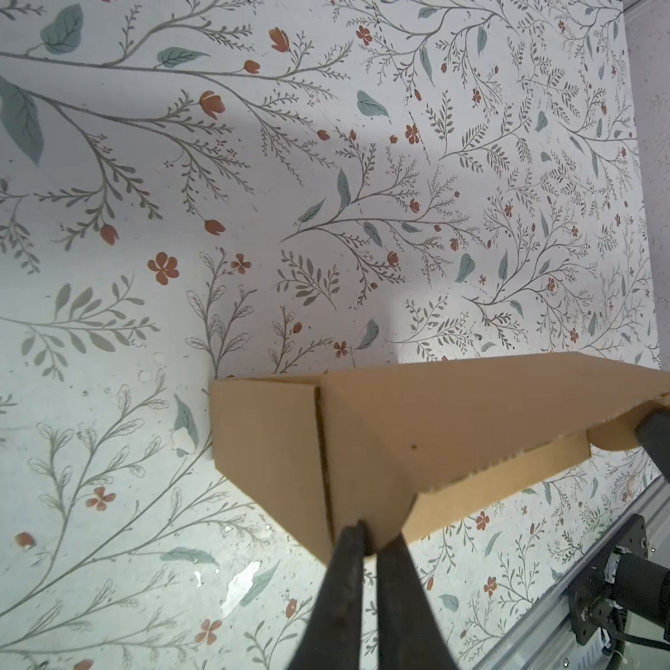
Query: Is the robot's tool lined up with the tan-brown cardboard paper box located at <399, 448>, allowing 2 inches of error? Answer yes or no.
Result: Yes.
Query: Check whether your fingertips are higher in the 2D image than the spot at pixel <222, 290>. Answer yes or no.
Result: No.
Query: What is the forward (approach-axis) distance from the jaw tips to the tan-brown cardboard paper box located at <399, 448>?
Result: Roughly 0.008 meters.
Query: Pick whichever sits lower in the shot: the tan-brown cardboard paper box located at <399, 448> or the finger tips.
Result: The finger tips.
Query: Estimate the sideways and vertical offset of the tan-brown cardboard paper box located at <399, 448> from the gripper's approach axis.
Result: Right 0.006 meters / up 0.022 meters.
